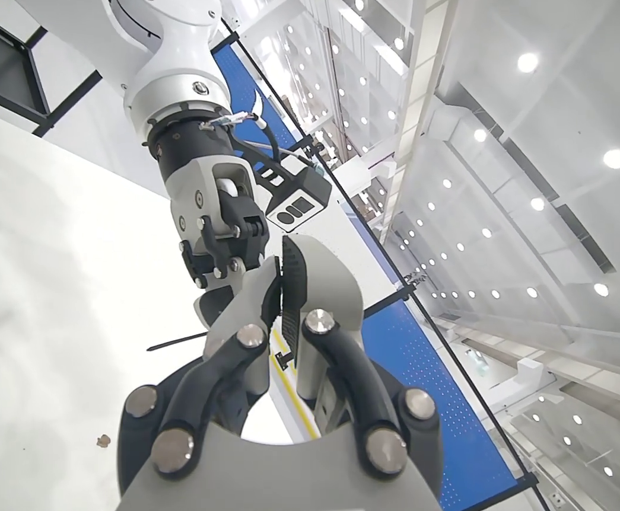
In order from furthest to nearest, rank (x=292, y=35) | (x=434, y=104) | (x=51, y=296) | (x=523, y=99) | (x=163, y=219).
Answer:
(x=292, y=35) > (x=434, y=104) > (x=523, y=99) > (x=163, y=219) > (x=51, y=296)

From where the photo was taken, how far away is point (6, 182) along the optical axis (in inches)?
11.47

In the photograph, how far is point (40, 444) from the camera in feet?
0.70

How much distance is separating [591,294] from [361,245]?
4837mm

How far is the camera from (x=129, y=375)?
324 mm

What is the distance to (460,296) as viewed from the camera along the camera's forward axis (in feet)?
25.22

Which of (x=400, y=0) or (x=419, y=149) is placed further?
(x=419, y=149)

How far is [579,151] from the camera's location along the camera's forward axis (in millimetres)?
3494

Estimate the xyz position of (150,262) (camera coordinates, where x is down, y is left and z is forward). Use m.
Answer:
(0.015, 0.263, 0.469)

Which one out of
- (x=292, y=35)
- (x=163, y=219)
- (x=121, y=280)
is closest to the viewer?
(x=121, y=280)

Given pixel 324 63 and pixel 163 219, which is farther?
pixel 324 63

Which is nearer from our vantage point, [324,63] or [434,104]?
[434,104]

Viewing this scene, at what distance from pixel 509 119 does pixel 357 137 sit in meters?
3.09

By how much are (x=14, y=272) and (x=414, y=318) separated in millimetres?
1917

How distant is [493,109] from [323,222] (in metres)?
3.87

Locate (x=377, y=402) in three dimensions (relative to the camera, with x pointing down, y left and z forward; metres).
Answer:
(0.035, -0.016, 0.072)

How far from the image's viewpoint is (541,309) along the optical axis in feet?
18.76

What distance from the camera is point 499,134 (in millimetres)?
4396

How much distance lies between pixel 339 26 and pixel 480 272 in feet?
18.89

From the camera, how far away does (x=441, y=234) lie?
7.09m

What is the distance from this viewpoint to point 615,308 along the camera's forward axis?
14.000 feet

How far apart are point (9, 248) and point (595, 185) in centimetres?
510.7

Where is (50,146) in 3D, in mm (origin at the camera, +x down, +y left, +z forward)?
(-155, 373, 380)
